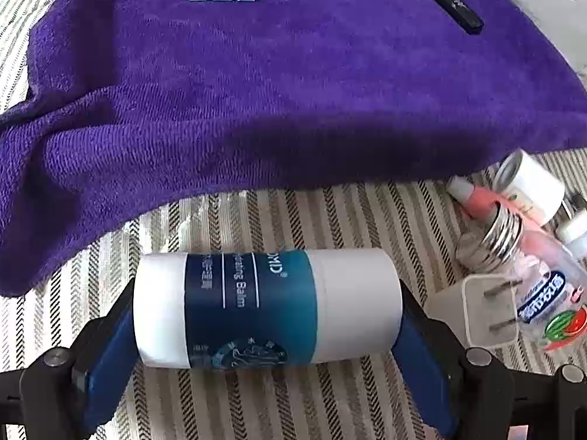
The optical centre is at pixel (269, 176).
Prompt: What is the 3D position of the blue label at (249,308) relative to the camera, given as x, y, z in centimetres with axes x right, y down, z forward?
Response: [-0.4, 3.1, 9.0]

